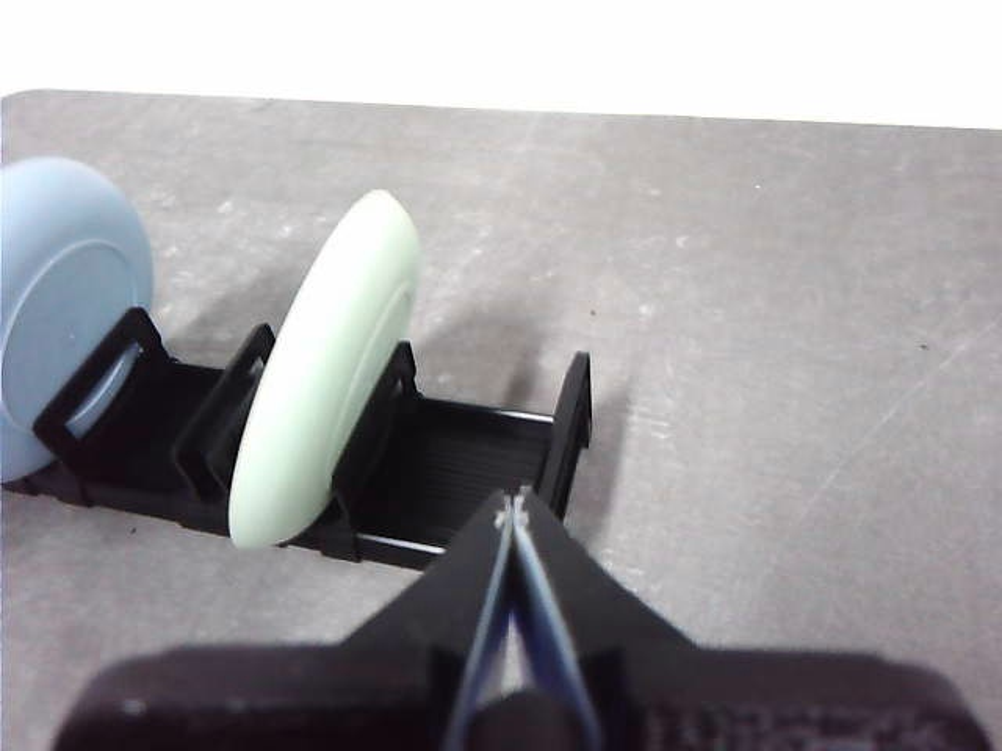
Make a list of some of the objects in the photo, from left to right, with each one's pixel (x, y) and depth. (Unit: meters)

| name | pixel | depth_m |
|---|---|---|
| light blue plate | [75, 255] | 0.400 |
| light green plate | [342, 329] | 0.296 |
| black dish rack | [414, 468] | 0.449 |

